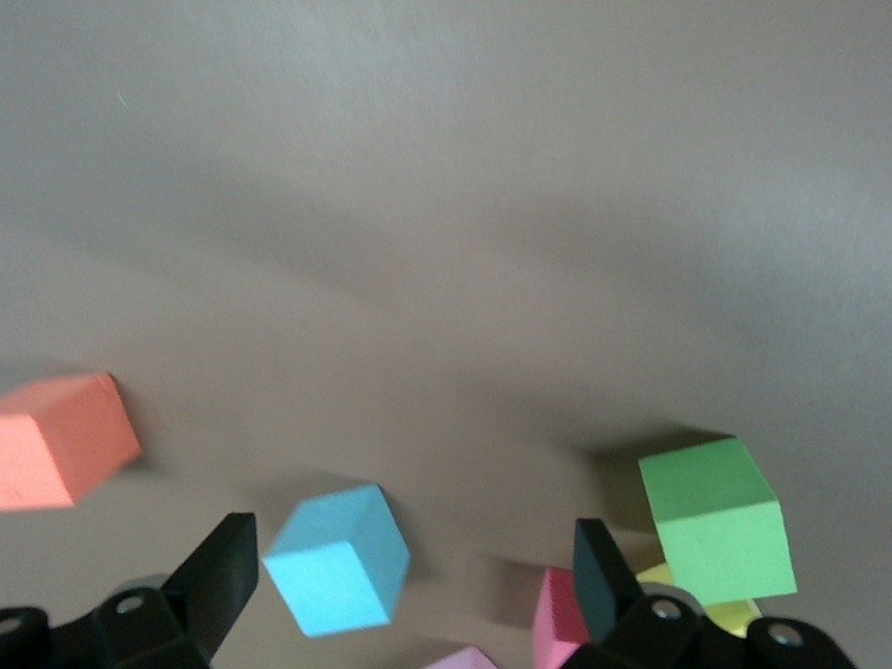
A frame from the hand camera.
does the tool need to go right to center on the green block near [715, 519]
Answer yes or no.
yes
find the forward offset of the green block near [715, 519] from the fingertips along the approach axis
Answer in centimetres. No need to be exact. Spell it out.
ten centimetres
